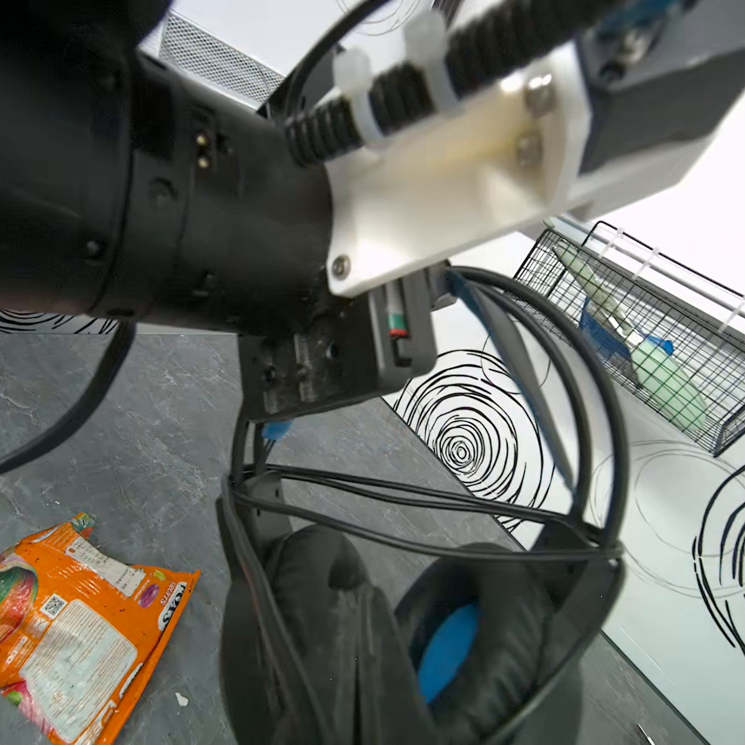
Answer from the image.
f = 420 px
How far must the fingertips go to be at the black headset near [331, 581]? Roughly is fine. Answer in a sentence.
=> It's 4 inches.
